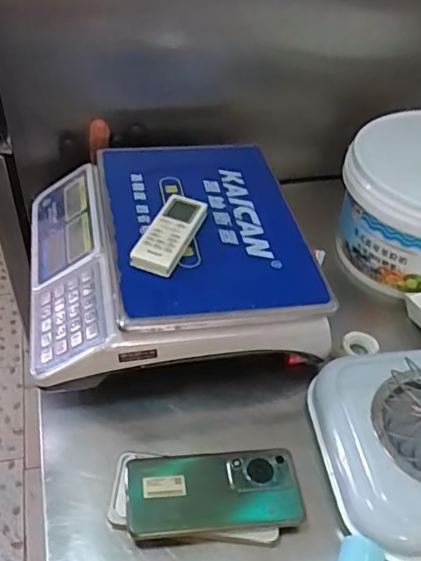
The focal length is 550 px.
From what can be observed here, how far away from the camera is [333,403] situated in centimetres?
58.4

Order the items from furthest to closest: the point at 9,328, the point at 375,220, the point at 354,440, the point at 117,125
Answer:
the point at 9,328
the point at 117,125
the point at 375,220
the point at 354,440

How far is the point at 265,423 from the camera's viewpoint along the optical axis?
27.71 inches

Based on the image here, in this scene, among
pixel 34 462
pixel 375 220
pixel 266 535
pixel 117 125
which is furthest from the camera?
pixel 34 462

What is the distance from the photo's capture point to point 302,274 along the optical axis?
60.0 cm

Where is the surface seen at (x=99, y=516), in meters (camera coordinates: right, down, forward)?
(-0.108, 0.230, 0.513)

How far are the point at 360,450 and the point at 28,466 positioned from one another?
1001 mm

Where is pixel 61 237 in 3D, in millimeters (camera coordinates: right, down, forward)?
(-187, -54, 686)

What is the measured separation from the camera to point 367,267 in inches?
29.38

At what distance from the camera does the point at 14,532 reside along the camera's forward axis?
1193 millimetres

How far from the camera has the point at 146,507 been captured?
1.629ft

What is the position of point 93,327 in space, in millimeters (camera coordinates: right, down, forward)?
(-122, 49, 564)

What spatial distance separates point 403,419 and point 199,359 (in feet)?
0.713

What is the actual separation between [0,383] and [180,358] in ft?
3.498

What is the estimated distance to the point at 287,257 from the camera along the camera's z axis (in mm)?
620

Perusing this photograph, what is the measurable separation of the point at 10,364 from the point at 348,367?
117.7cm

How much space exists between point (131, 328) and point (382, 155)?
398 millimetres

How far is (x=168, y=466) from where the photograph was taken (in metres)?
0.527

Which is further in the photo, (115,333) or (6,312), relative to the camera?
(6,312)

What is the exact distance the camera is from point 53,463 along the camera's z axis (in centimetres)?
54.5

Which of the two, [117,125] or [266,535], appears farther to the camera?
[117,125]

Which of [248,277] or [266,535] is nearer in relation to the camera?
[266,535]

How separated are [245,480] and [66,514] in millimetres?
177
